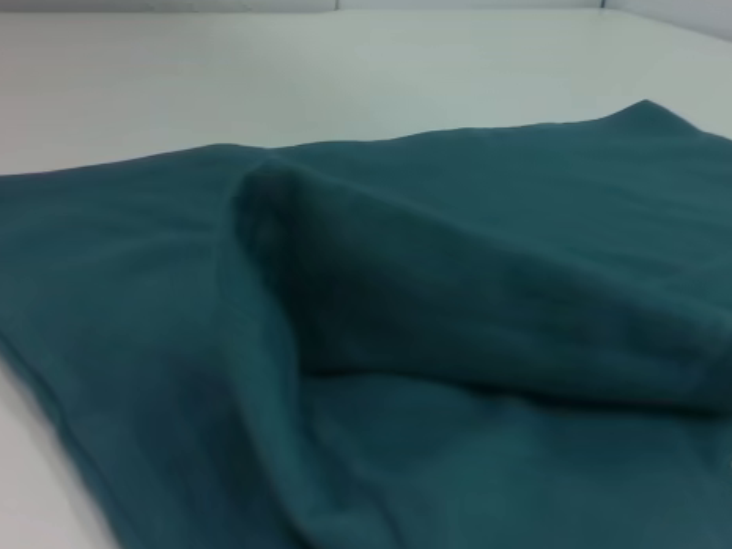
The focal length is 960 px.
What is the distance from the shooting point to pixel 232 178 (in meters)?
0.527

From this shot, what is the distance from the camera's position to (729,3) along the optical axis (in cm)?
109.5

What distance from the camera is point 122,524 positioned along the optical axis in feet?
0.861

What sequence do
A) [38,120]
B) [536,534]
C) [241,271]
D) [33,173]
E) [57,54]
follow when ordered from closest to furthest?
1. [536,534]
2. [241,271]
3. [33,173]
4. [38,120]
5. [57,54]

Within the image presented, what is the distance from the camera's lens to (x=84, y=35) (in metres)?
0.824

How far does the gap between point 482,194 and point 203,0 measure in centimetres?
53.4

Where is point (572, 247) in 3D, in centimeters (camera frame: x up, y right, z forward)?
(1.3, 10.3, 48.1)

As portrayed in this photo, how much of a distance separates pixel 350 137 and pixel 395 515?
395mm

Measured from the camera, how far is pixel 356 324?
33.2 cm

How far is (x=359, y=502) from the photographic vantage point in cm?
27.1

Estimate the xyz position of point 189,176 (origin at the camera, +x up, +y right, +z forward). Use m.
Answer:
(0.053, -0.096, 0.523)

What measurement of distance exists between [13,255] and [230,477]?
0.185m

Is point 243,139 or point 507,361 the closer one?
point 507,361

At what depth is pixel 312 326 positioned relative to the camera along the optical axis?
13.02 inches

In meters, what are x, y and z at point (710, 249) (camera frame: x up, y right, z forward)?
(0.013, 0.177, 0.498)

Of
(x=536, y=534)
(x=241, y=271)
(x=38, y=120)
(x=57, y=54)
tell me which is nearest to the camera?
(x=536, y=534)

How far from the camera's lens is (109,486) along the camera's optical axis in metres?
0.276

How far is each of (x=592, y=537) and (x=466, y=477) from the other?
0.042m

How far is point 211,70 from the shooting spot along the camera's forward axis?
2.498 feet

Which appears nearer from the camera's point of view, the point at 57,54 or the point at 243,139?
the point at 243,139

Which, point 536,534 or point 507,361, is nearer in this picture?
point 536,534

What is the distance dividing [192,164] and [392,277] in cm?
25.2

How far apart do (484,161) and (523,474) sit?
1.077 feet
